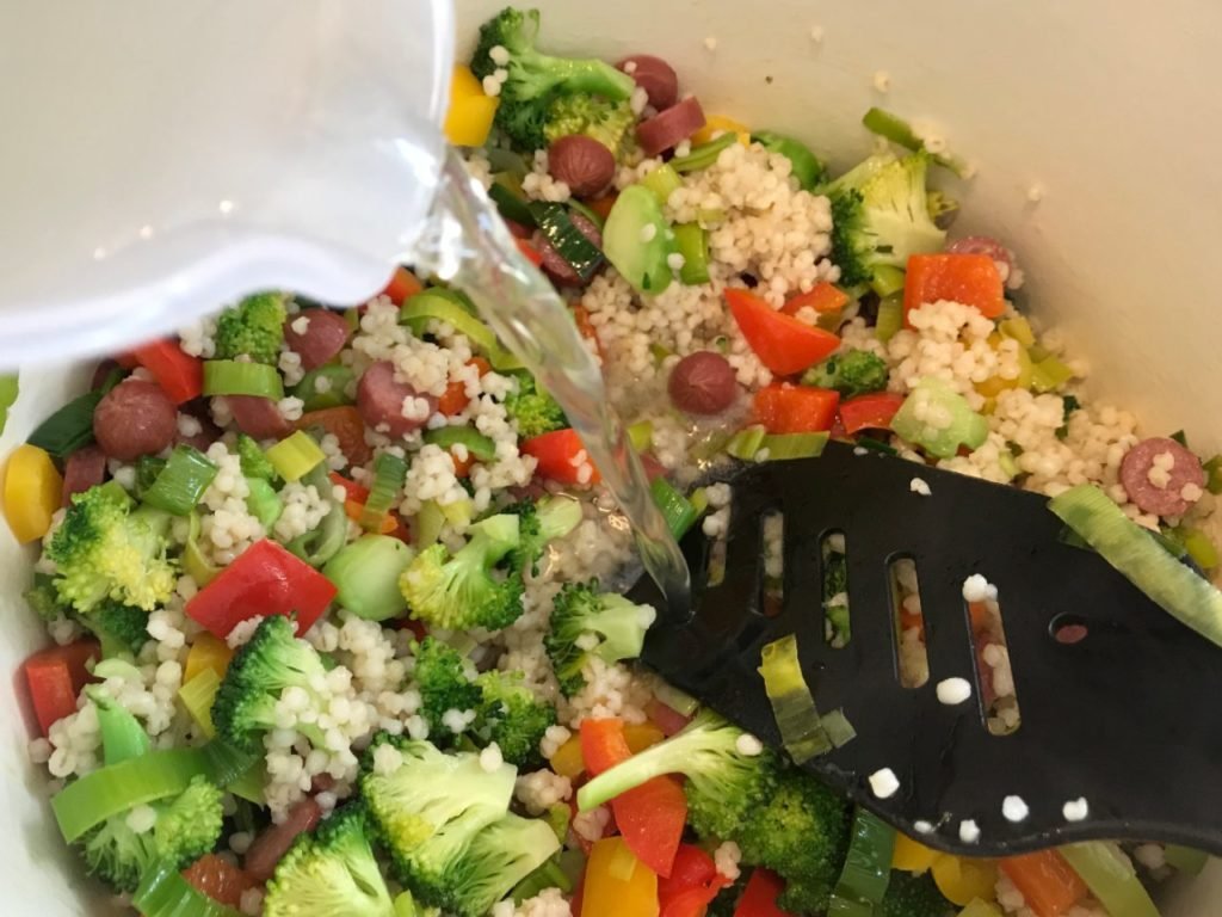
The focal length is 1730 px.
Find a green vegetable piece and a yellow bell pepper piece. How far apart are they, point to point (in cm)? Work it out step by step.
Green vegetable piece: pixel (539, 80), depth ≈ 44.0 cm
Yellow bell pepper piece: pixel (468, 110), depth ≈ 44.1 cm
Gap in the image plane ≈ 2.0 cm
Depth gap = 44.1 - 44.0 = 0.1 cm
Total distance = √(gap in the image plane² + depth gap²) = √(2.0² + 0.1²) = 2.0 cm
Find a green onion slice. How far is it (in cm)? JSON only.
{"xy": [124, 787], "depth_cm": 35.9}
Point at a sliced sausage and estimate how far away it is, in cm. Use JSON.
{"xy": [1162, 477], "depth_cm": 40.6}
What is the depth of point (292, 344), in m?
0.42
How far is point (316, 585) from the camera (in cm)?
39.2
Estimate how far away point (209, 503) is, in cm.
39.2
